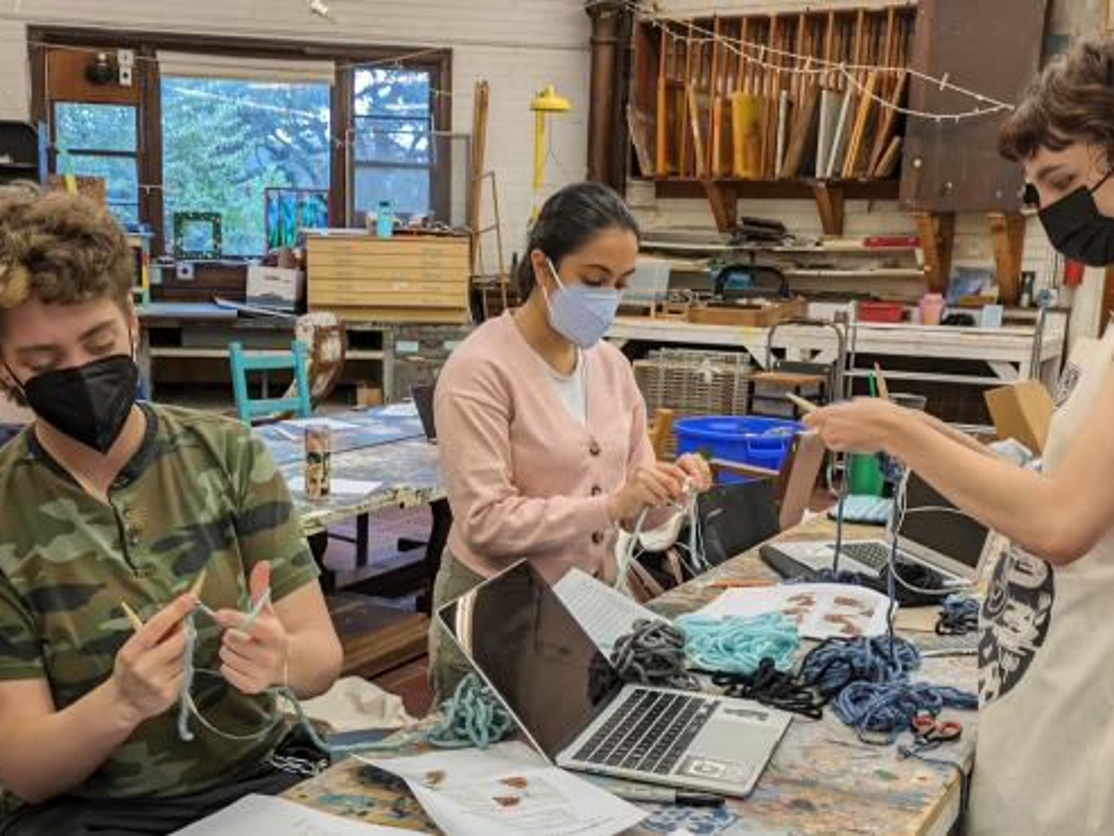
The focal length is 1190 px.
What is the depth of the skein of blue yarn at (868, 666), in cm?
184.5
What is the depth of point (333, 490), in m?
3.470
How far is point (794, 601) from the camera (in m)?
2.207
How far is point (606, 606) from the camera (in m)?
1.963
